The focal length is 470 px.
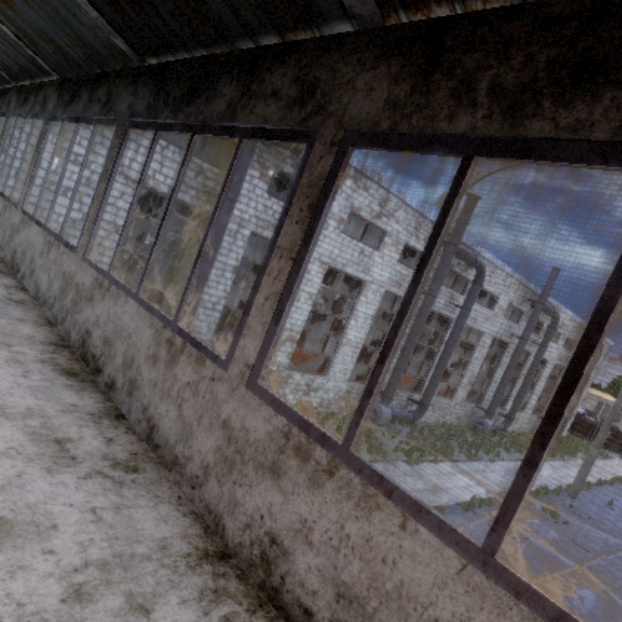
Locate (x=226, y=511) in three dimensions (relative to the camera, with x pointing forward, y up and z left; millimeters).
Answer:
(2583, -1127, 476)

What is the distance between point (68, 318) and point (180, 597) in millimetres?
3612

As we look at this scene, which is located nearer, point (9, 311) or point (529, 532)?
point (9, 311)

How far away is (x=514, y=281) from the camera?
33195 mm

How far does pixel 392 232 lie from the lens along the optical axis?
23.1 m

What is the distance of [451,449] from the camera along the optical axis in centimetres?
2555

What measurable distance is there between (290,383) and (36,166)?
52.7 ft

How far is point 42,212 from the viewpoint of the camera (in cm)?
1299

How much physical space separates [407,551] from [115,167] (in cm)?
452

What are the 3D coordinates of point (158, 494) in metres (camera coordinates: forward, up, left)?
(2.75, -1.10, 0.92)

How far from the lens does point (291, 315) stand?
20.5 meters

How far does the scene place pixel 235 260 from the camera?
58.2 ft

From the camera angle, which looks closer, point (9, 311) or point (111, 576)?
point (111, 576)

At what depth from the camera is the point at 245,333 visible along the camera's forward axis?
280 cm

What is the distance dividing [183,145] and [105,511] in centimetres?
3139

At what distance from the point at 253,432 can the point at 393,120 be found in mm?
1770

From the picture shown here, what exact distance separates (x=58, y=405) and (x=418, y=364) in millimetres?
54182

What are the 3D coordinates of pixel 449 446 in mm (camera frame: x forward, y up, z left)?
(25666, -7374, -7413)

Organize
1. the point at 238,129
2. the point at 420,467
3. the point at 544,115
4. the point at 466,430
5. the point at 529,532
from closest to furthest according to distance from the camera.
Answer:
the point at 544,115
the point at 238,129
the point at 529,532
the point at 420,467
the point at 466,430

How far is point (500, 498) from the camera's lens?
20636 mm

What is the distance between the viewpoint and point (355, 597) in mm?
1948

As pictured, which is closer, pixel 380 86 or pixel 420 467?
pixel 380 86

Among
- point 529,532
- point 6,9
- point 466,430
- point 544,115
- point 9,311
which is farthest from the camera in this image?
point 466,430
